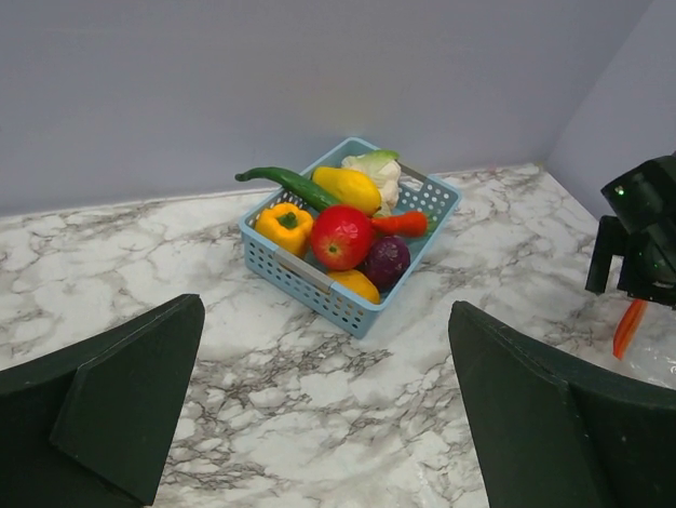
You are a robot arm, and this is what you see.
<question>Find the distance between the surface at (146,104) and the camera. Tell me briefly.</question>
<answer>The surface at (146,104) sits 21.1 inches from the camera.</answer>
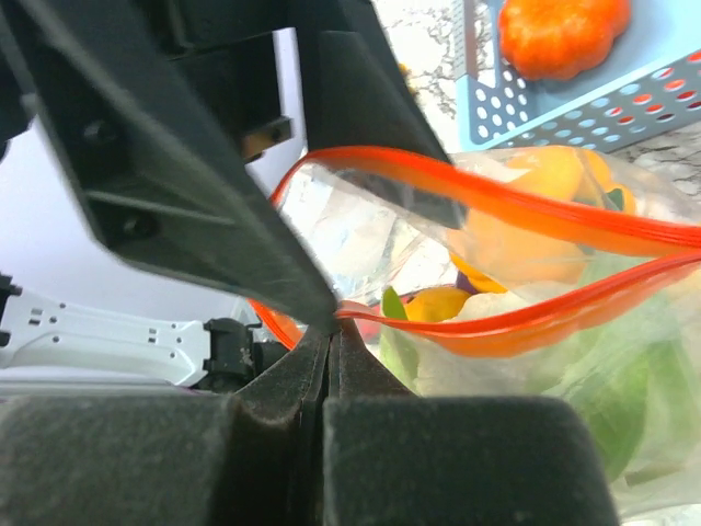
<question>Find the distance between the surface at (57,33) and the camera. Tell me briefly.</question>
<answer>The surface at (57,33) sits 3.4 inches from the camera.</answer>
